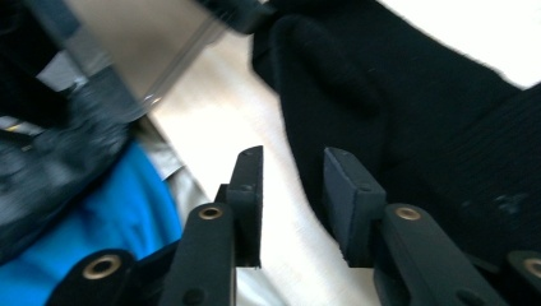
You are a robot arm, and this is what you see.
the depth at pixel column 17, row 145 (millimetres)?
Approximately 235mm
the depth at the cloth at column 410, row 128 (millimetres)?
Approximately 148mm
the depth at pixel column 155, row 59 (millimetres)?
Approximately 226mm
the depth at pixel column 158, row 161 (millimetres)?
Approximately 235mm
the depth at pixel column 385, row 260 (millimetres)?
Approximately 66mm
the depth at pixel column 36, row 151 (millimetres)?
Approximately 234mm
